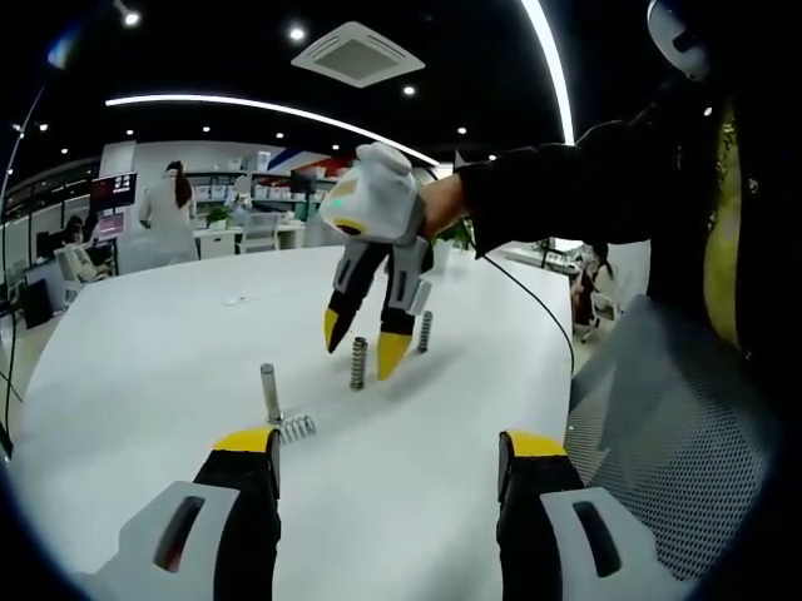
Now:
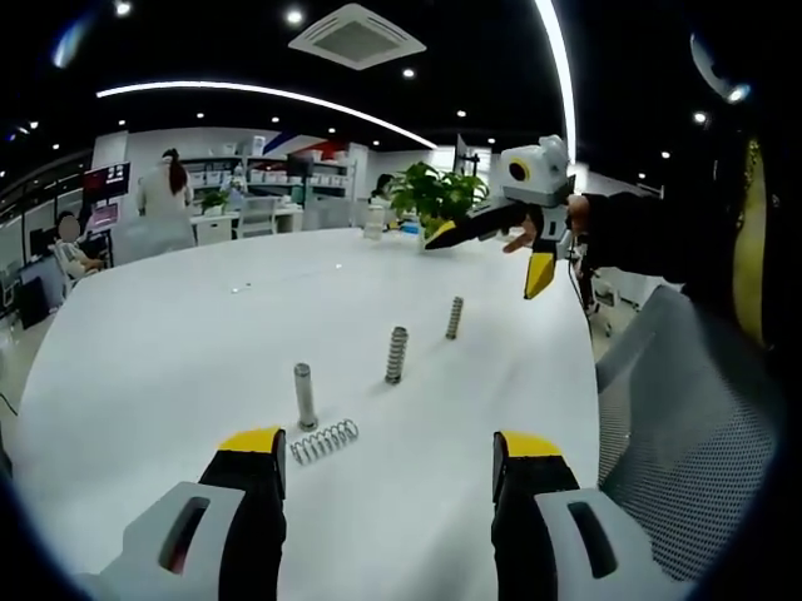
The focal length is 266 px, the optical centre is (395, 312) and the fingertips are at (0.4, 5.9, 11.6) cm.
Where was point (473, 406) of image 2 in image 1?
[442, 414]
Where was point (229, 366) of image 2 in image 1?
[218, 368]
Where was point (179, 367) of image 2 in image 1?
[175, 367]
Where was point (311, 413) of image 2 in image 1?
[276, 408]
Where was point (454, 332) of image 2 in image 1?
[425, 345]
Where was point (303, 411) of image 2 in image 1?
[270, 406]
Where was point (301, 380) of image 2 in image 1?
[266, 377]
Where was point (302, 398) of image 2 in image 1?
[268, 394]
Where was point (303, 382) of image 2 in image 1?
[268, 379]
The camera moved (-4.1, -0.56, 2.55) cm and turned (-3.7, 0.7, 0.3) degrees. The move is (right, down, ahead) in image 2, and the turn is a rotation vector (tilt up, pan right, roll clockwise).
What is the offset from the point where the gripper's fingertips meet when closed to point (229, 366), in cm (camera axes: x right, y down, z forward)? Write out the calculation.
Match in image 1: (218, 368)
Lens distortion: too large to triangulate
Depth ≈ 23.8 cm
Right of the camera ≈ -17.4 cm
Down from the camera ≈ 5.7 cm
Offset = (right, down, depth) - fingertips = (-17.4, 5.7, 23.8) - (0.4, 5.9, 11.6) = (-17.8, -0.2, 12.2) cm
Would closing now pinch that exact spot? no
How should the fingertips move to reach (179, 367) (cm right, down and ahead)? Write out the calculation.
Match in image 1: (175, 367)
Lens distortion: too large to triangulate
Depth ≈ 21.4 cm
Right of the camera ≈ -23.4 cm
Down from the camera ≈ 6.0 cm
Offset = (right, down, depth) - fingertips = (-23.4, 6.0, 21.4) - (0.4, 5.9, 11.6) = (-23.8, 0.1, 9.8) cm
Would closing now pinch that exact spot? no
